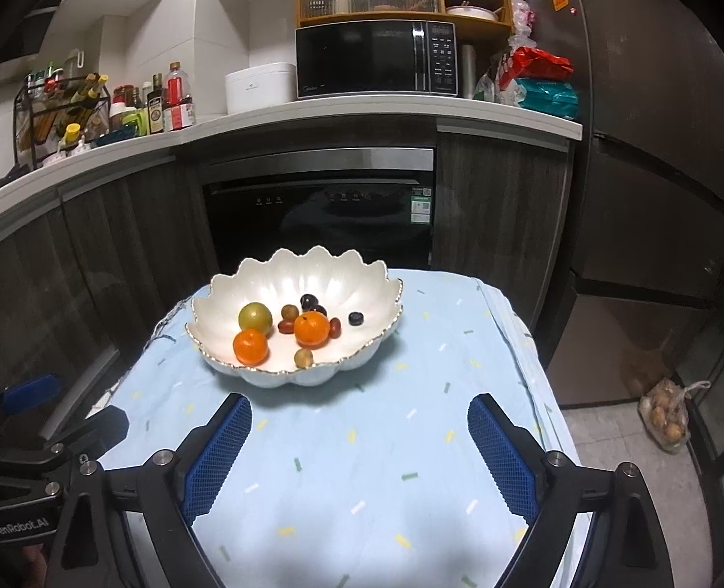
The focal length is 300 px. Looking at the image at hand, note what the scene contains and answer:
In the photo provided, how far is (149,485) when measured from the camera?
0.051 m

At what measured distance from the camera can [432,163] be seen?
1.885 ft

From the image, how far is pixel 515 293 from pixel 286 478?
692 millimetres

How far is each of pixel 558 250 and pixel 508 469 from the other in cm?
72.8

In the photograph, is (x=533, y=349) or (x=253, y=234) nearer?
(x=533, y=349)

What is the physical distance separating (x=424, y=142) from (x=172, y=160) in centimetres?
60.6

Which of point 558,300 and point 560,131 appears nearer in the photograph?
point 560,131

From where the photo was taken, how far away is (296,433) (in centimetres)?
26.5

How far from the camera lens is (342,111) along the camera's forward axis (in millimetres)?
515

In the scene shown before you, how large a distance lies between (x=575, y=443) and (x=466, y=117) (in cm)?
92.4

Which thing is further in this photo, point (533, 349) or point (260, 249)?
point (260, 249)

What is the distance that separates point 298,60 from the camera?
0.619 meters

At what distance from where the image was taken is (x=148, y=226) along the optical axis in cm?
54.1

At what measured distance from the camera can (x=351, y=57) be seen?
1.989 ft

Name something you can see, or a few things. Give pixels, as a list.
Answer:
- fridge [655, 171]
- bag [667, 417]

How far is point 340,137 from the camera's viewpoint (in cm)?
57.1

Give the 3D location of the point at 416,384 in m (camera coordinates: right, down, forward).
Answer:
(0.061, 0.100, 0.316)

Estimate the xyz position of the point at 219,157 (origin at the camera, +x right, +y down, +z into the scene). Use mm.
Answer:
(-350, -342, 618)
